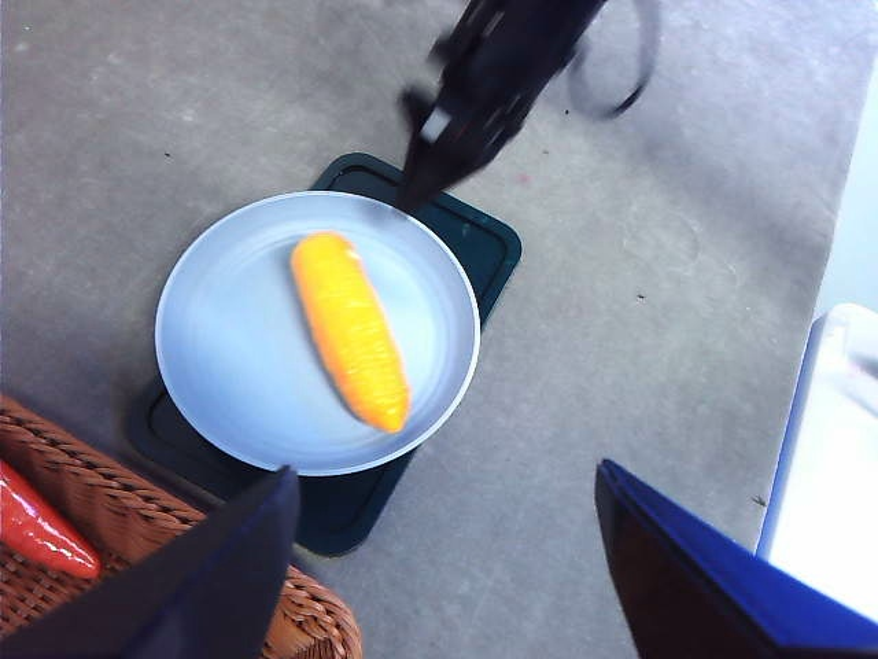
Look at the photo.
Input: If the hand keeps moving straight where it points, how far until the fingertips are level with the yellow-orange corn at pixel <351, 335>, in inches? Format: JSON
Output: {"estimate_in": 10.6}
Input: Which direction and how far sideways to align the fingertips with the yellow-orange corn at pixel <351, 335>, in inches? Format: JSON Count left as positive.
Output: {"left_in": 2.5}
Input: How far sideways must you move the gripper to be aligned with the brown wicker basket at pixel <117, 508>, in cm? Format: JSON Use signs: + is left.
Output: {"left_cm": 16.9}
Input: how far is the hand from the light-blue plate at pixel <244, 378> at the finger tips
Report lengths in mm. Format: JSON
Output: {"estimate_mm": 315}
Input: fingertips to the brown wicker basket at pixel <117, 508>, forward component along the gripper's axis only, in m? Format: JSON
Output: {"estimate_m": 0.160}
